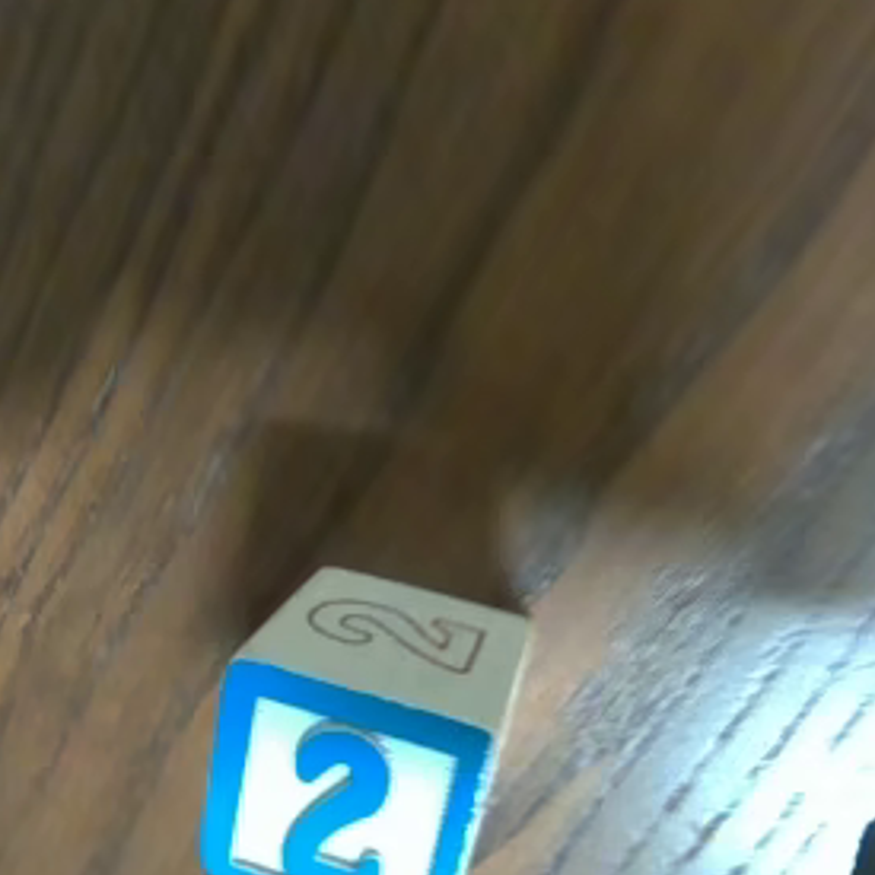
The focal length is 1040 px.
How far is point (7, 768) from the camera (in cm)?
16.1
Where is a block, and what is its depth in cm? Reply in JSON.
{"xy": [373, 672], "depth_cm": 10.8}
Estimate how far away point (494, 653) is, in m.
0.118
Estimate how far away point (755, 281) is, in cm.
11.3
